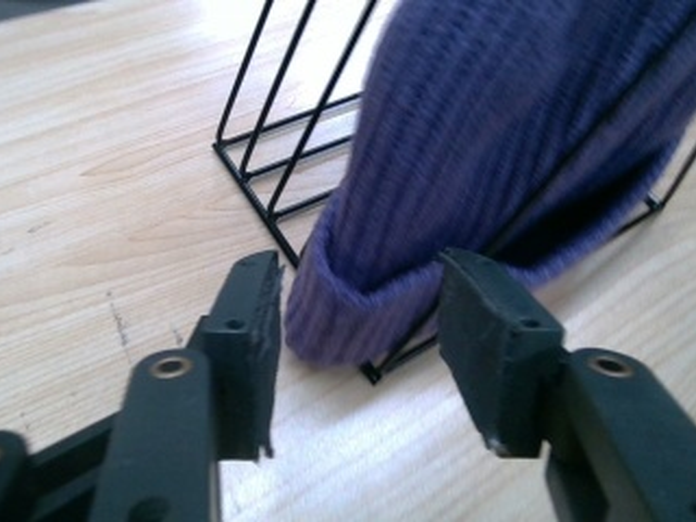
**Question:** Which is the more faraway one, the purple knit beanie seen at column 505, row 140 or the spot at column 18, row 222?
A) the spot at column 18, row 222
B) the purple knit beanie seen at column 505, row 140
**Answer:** A)

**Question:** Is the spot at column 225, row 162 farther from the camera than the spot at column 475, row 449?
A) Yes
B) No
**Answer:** A)

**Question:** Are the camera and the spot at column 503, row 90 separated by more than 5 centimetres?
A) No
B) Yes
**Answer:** B)

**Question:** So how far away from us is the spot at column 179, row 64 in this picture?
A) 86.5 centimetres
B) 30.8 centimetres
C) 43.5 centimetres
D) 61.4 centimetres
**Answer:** B)

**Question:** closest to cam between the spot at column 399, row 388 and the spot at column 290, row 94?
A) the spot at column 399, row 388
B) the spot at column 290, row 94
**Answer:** A)

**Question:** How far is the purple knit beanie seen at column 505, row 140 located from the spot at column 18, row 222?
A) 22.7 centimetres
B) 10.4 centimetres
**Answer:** A)

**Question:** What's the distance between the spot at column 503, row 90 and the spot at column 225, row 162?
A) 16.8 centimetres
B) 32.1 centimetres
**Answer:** A)

